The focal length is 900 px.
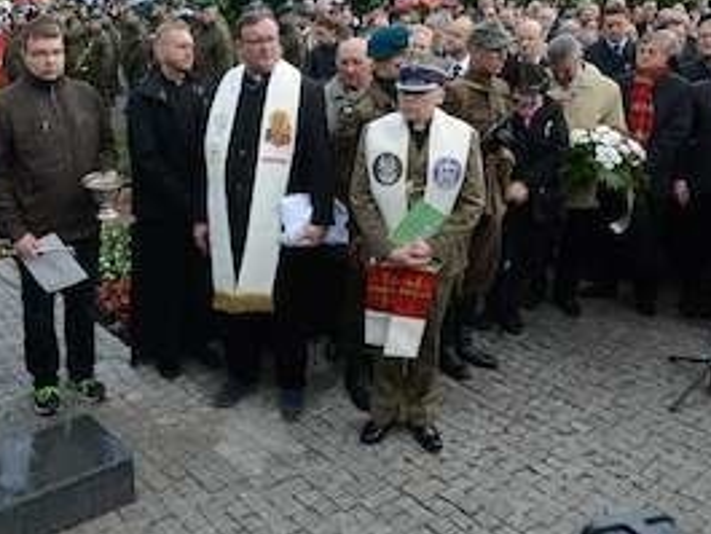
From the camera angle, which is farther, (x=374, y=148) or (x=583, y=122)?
(x=583, y=122)

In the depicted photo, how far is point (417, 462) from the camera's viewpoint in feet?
15.5

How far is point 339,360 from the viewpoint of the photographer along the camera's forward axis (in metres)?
5.91

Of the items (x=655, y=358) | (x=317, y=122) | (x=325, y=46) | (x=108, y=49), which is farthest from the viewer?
(x=108, y=49)

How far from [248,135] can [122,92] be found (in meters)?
7.93

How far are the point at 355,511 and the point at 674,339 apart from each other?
122 inches

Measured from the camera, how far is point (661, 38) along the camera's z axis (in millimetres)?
7273

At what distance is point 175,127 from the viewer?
505cm

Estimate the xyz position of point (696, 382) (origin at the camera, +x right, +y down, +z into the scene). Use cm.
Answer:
(195, 64, 571)

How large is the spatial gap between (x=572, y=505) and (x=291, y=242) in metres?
1.85

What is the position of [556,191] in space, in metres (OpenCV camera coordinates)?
(1.33, -0.53, 6.31)

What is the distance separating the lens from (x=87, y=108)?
15.2ft

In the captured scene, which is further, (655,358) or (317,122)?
(655,358)

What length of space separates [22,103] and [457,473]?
113 inches

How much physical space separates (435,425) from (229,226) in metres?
1.56

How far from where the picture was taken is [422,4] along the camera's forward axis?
16.1 m

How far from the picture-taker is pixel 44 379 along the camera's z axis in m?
4.94

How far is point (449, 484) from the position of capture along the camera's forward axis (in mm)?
4562

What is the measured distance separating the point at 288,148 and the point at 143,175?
0.87m

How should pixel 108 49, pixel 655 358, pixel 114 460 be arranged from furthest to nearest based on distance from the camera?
pixel 108 49, pixel 655 358, pixel 114 460

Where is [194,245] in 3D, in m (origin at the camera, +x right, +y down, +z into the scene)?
(-0.99, -0.14, 5.44)

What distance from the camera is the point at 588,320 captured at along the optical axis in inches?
265
